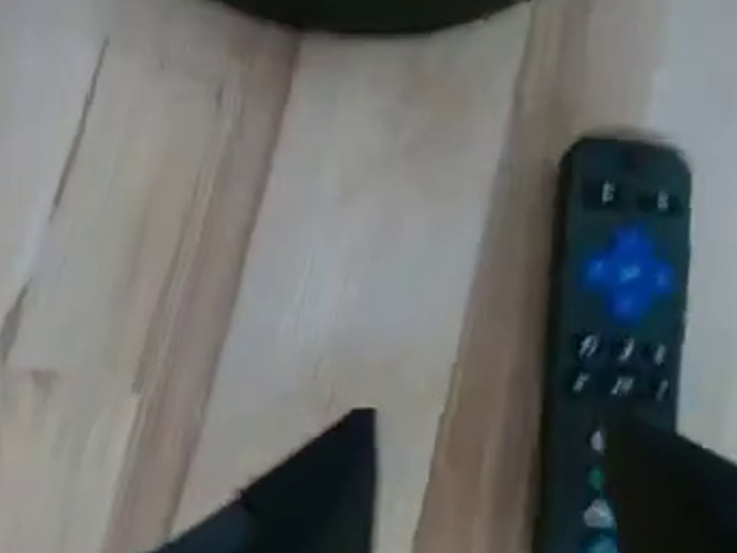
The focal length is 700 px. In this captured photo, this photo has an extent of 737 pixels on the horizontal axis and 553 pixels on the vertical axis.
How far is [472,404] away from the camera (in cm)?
23.3

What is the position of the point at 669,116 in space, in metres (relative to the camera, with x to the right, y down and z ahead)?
(0.115, -0.061, 0.259)

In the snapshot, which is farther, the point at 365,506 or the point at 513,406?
the point at 513,406

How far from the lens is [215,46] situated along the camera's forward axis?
25.1 centimetres

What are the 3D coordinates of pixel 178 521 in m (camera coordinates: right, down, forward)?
(-0.059, 0.077, 0.219)

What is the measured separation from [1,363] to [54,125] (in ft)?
0.261

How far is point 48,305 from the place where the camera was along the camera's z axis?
9.08 inches

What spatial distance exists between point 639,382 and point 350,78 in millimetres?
144

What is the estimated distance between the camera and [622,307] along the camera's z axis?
214 millimetres

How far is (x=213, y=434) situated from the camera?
22.5cm

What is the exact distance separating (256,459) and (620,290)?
12.9 centimetres

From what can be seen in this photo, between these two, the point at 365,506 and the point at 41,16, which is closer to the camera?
the point at 365,506

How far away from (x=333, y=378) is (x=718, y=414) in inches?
5.47

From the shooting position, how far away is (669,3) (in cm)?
26.8

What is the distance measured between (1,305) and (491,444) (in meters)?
0.165

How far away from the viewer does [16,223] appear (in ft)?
0.772

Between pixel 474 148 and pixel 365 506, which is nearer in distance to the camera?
pixel 365 506

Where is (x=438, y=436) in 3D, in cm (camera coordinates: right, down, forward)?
(2.4, 5.4, 22.9)

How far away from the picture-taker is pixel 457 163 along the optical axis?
0.249 meters

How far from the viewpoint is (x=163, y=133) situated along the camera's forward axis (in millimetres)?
244

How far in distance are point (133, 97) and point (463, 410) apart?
0.154 m
